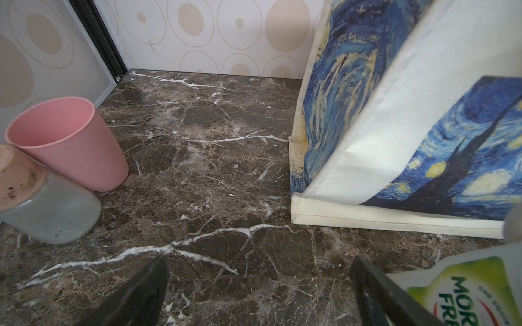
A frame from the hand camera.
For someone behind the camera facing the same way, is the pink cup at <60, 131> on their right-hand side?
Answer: No.
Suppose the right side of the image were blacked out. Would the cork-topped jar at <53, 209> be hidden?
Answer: No.
